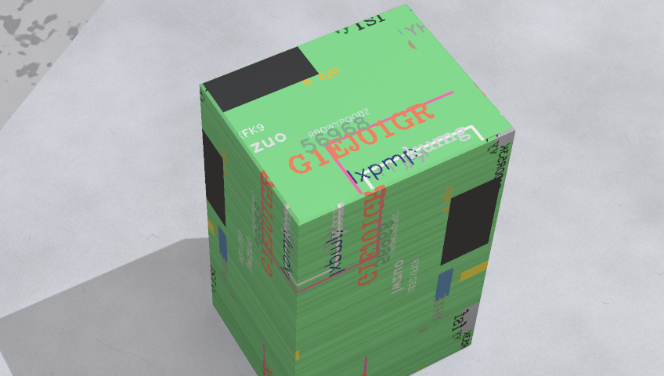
**which of the spot at pixel 55,153 and the spot at pixel 443,159 does the camera see from farther away
Return JSON.**
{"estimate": "spot at pixel 55,153"}

**how far between the spot at pixel 55,153 and the box at 351,201
Measure in centimeters. Return JSON.**
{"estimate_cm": 20.1}

**what depth is the spot at pixel 333,352 at
Measure in centimeters. Return JSON.**
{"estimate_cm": 45.0}

**What depth does the camera see the spot at pixel 185,1 at? Measure in centimeters. Return JSON.**
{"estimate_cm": 61.1}

**From the camera's point of view, is the spot at pixel 387,121 or the spot at pixel 564,215 farther away? Return JSON.**
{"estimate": "spot at pixel 564,215"}

**What is the distance between the camera and the box at 351,201? Measure in centimeters. Return JSON.**
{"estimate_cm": 39.1}

